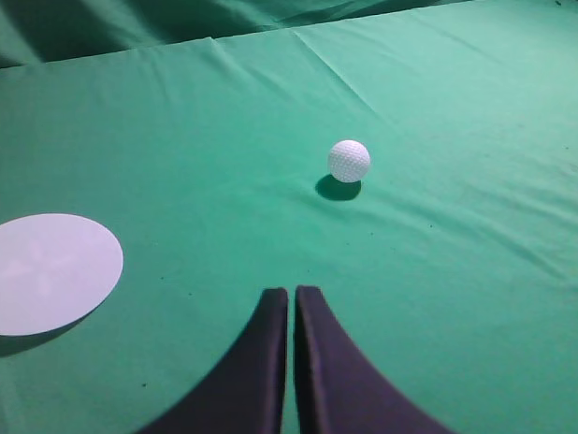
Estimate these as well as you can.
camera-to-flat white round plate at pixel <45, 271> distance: 353 millimetres
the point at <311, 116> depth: 534 millimetres
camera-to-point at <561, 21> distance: 763 millimetres
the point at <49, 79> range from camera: 600 millimetres
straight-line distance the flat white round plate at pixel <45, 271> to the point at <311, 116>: 321 millimetres
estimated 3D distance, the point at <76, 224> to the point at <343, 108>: 323 millimetres
